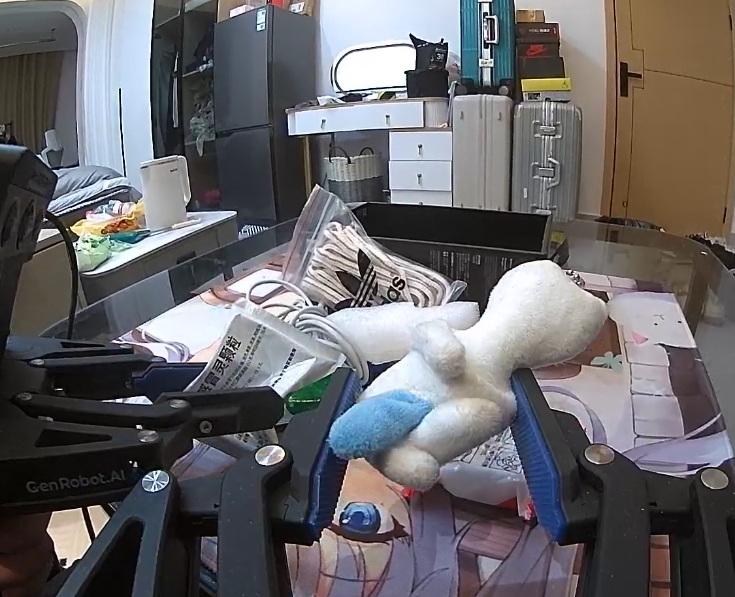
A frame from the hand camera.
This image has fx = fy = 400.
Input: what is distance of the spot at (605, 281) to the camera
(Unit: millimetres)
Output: 358
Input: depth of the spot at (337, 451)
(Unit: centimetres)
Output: 8.7
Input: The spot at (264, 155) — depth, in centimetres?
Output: 232.3
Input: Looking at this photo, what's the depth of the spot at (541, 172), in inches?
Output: 69.0
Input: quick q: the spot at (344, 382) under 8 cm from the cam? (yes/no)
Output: no
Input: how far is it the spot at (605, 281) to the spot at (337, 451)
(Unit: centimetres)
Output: 37.1
